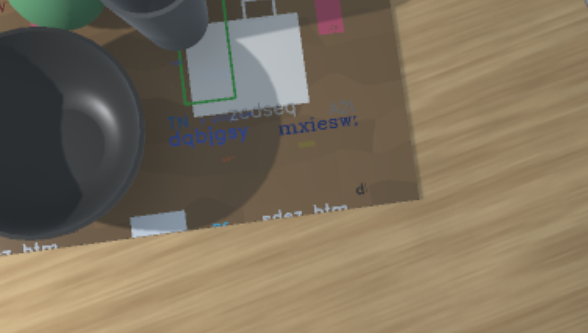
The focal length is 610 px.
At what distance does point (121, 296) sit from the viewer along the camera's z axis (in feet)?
1.423

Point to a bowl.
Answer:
[35, 133]

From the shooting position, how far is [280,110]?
1.471 ft

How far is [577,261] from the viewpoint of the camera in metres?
0.417

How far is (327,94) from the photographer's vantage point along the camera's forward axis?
17.64 inches

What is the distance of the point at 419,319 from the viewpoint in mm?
417

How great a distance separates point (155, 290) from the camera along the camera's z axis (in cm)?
43.3

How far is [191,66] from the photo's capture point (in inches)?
18.04

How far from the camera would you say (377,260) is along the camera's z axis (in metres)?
0.426
